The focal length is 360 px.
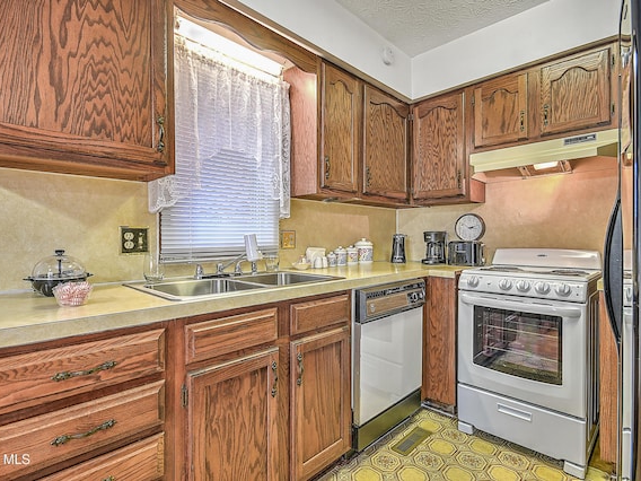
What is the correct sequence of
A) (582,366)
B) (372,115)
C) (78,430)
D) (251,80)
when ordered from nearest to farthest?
(78,430) → (582,366) → (251,80) → (372,115)

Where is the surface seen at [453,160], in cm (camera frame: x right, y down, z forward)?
(98, -59, 261)

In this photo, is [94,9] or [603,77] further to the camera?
[603,77]

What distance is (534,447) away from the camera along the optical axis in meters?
1.88

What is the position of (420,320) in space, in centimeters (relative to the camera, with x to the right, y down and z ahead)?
(64, 51, 227)

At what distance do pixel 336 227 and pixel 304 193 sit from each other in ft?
1.80

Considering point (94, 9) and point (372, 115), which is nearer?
point (94, 9)

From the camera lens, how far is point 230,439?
136 cm

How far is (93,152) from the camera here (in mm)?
1306

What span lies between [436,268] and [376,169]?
2.64ft

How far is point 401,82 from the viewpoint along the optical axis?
2679 mm

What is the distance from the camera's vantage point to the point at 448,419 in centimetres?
229

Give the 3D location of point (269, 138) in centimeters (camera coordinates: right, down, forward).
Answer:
(-31, -62, 220)

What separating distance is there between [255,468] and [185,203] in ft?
4.17

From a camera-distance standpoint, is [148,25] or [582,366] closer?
[148,25]

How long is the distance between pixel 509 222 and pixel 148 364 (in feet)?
8.12

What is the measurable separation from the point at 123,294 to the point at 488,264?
7.86ft

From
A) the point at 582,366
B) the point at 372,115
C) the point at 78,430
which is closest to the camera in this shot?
the point at 78,430

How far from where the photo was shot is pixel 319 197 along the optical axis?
90.6 inches

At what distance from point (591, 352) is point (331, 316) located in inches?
53.2

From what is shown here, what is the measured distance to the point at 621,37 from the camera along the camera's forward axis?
0.73 meters

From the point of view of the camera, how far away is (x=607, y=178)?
2185mm

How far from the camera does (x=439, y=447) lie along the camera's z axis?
1.99m
